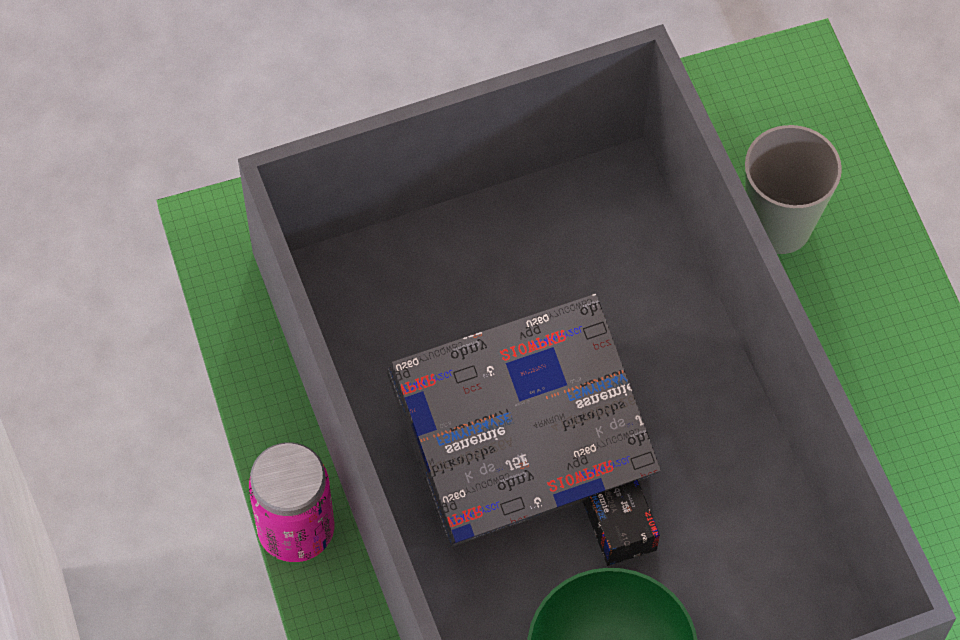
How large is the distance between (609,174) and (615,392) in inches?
10.83

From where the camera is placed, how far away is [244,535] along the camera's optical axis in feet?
9.851

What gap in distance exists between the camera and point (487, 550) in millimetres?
2115

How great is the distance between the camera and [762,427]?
7.121 ft

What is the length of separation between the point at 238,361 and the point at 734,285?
1.489 feet

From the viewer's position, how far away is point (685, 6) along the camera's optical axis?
3.365 meters

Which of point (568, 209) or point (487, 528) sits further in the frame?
point (568, 209)

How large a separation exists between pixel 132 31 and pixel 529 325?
1403mm

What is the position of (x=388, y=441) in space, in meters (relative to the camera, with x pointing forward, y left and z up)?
(2.162, 0.082, -0.108)

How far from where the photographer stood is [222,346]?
2.207 m

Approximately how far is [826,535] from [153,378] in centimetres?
121.9

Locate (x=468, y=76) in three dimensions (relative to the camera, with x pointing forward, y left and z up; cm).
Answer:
(331.0, 1.6, 33.3)

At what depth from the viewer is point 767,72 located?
92.33 inches

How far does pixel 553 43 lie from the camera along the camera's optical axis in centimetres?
333.5

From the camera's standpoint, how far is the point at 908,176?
3243 millimetres

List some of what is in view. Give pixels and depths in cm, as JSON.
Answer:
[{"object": "cup", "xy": [791, 180], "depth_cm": 225.2}]

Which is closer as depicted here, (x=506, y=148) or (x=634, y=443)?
(x=634, y=443)

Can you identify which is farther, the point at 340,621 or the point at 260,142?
the point at 260,142
